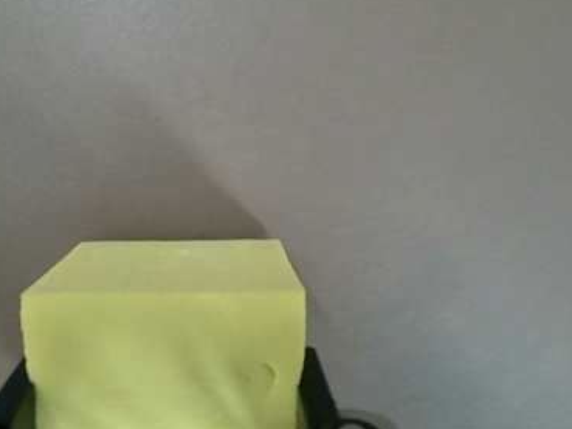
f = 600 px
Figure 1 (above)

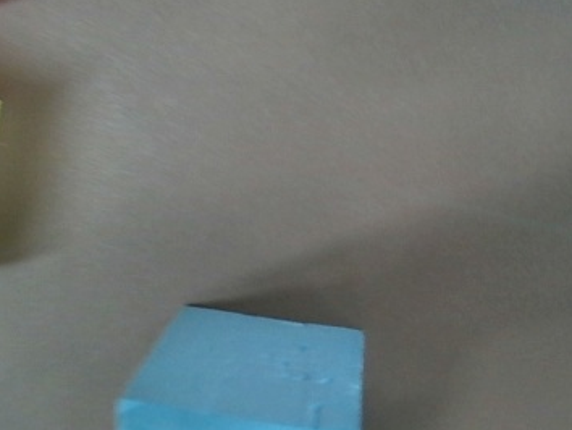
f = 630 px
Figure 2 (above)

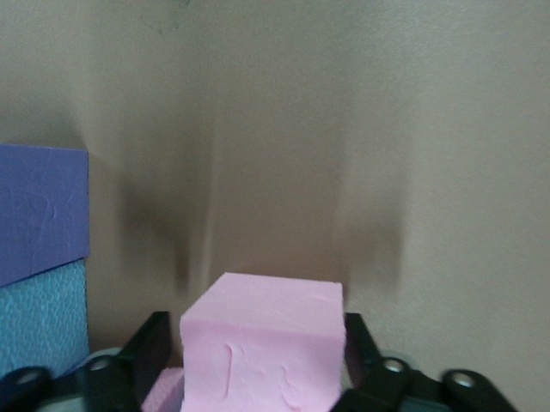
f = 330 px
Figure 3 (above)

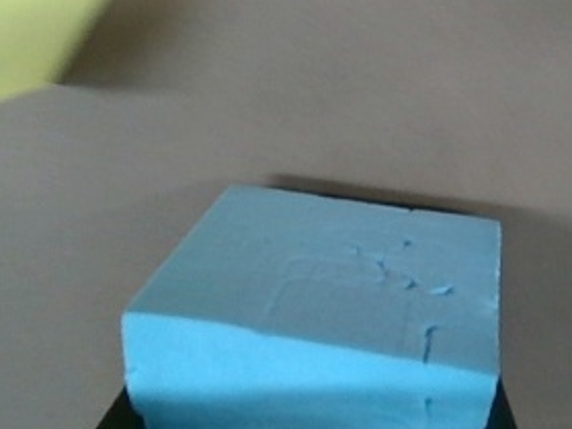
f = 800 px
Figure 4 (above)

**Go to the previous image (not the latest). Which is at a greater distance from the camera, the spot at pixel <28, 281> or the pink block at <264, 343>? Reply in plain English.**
The spot at pixel <28, 281> is farther.

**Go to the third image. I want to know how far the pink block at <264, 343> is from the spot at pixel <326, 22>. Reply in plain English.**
Approximately 14.6 cm.

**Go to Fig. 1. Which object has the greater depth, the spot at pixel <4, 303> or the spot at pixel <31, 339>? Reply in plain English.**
I think the spot at pixel <4, 303>.

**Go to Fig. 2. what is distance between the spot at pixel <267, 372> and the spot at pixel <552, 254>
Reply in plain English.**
That's roughly 9.5 cm.

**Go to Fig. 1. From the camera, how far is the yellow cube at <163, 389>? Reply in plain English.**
Somewhere near 13.2 cm.

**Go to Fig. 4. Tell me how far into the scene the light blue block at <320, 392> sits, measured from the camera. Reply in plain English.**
Somewhere near 13.2 cm.

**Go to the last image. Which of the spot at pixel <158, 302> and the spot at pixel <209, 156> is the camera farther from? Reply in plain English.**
The more distant is the spot at pixel <209, 156>.

